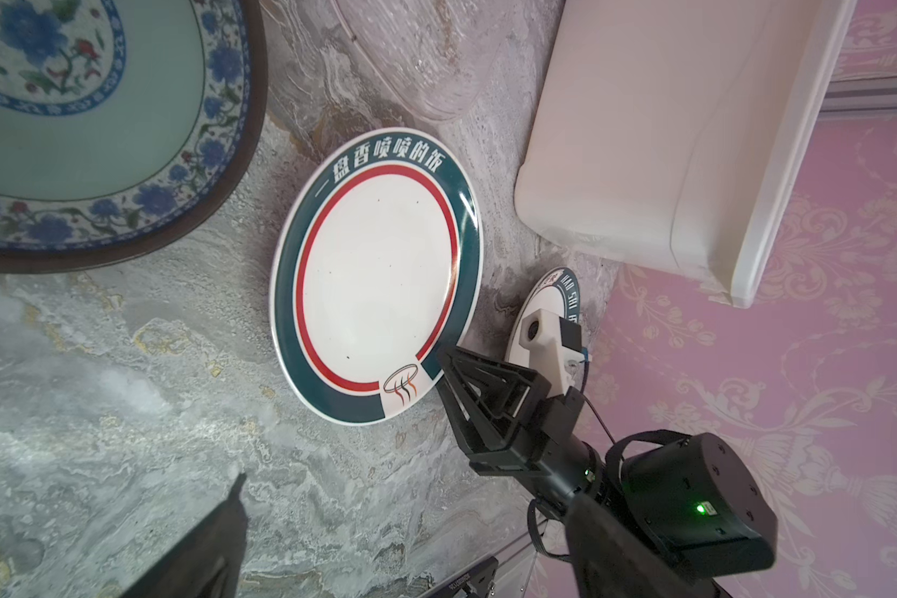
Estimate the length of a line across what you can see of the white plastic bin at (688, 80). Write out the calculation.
True size ≈ 19.0 cm
Edge pixels: (550, 64), (804, 151)
Size in pixels = √((804 - 550)² + (151 - 64)²) = 268 px
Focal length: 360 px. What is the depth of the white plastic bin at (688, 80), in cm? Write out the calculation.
Distance = focal length × true size / size in pixels = 360 × 19.0 / 268 = 25.5 cm
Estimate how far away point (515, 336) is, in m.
0.378
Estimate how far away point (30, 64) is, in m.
0.118
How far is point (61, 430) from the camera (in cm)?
14.9
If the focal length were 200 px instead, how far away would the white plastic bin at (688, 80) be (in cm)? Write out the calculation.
Distance = focal length × true size / size in pixels = 200 × 19.0 / 268 = 14.2 cm
